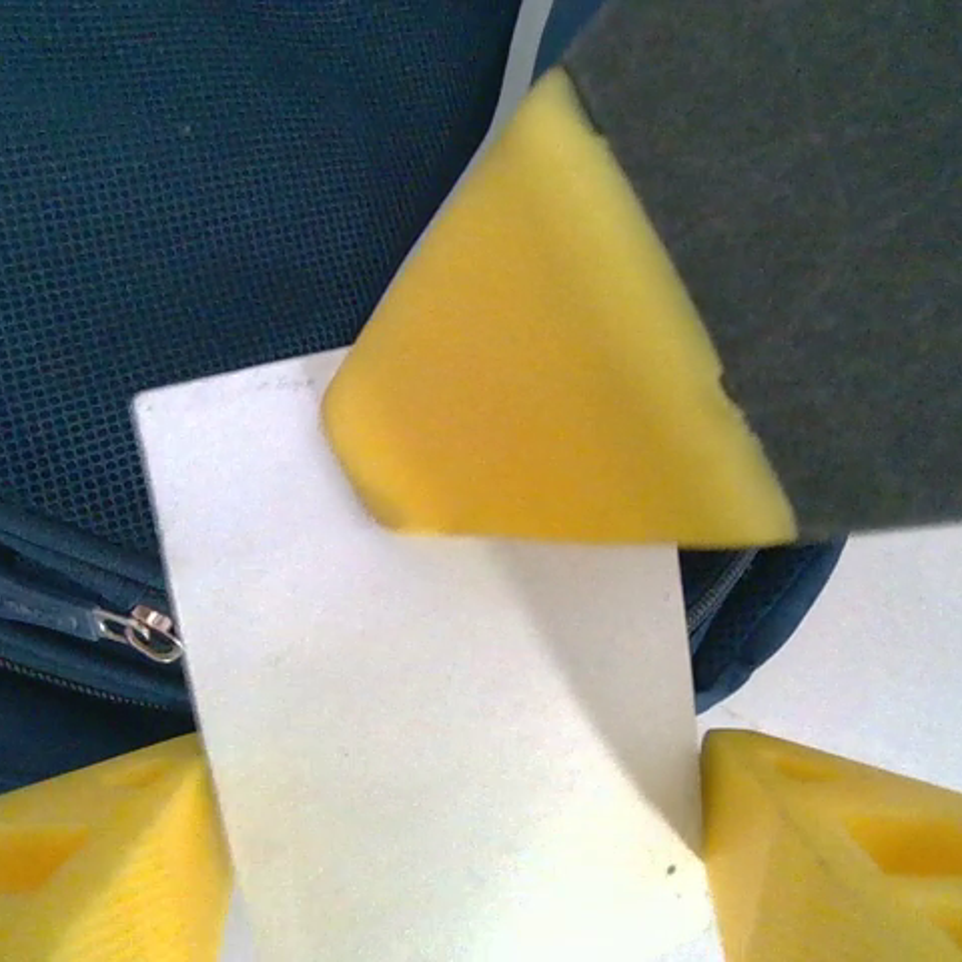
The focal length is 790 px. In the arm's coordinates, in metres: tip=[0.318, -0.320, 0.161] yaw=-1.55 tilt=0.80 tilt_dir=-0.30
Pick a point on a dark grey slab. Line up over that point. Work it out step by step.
Dark grey slab: at (874, 243)
Going straight down, the gripper lands at: (468, 768)
Error right in the image ~ 0.008 m
Error up in the image ~ 0.035 m
Image right, in the arm's axes = (cos(yaw), sin(yaw)) = (cos(-1.55), sin(-1.55)) = (0.021, -1.000)
Image up, in the arm's axes = (-sin(yaw), cos(yaw)) = (1.000, 0.021)
Move = error right * image right + error up * image up = 0.008 * (0.021, -1.000) + 0.035 * (1.000, 0.021) = (0.035, -0.007) m
Goal = tip + move = (0.318, -0.320) + (0.035, -0.007) = (0.353, -0.327) m
Distance to move = sqrt(0.035**2 + (-0.007)**2) = 0.036 m
Lined up to begin with (within 0.02 m)? 0.036 >= 0.02, so no
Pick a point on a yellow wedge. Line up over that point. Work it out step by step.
Yellow wedge: at (544, 381)
Going straight down, the gripper lands at: (468, 768)
Error right in the image ~ -0.008 m (as if seen from straight overhead; perspective puts the point's pixel right of the landing spot)
Error up in the image ~ 0.030 m
Image right, in the arm's axes = (cos(yaw), sin(yaw)) = (cos(-1.55), sin(-1.55)) = (0.021, -1.000)
Image up, in the arm's axes = (-sin(yaw), cos(yaw)) = (1.000, 0.021)
Move = error right * image right + error up * image up = -0.008 * (0.021, -1.000) + 0.030 * (1.000, 0.021) = (0.030, 0.009) m
Goal = tip + move = (0.318, -0.320) + (0.030, 0.009) = (0.348, -0.311) m
Distance to move = sqrt(0.030**2 + 0.009**2) = 0.031 m
Lined up to begin with (within 0.02 m)? 0.031 >= 0.02, so no
